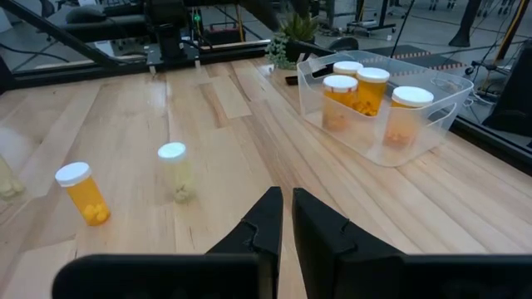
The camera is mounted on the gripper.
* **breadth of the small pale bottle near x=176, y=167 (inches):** 1.1
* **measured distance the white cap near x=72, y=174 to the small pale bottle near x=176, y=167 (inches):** 3.5
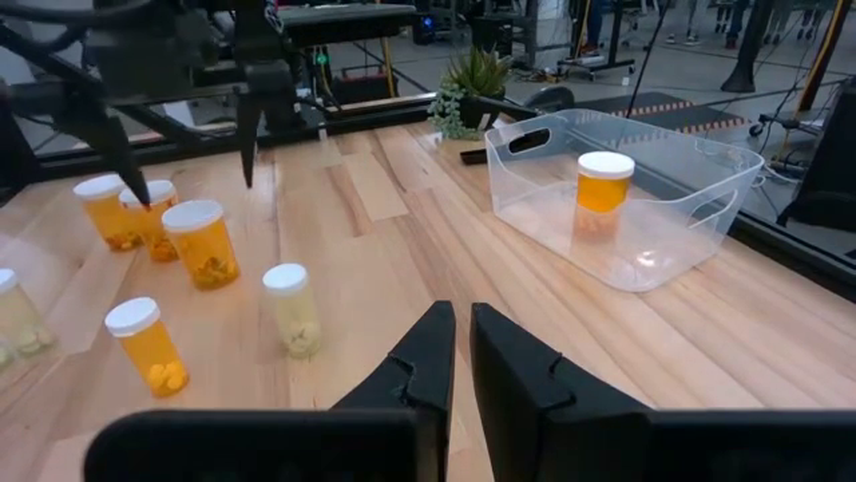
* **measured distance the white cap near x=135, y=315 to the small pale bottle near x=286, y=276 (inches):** 3.4
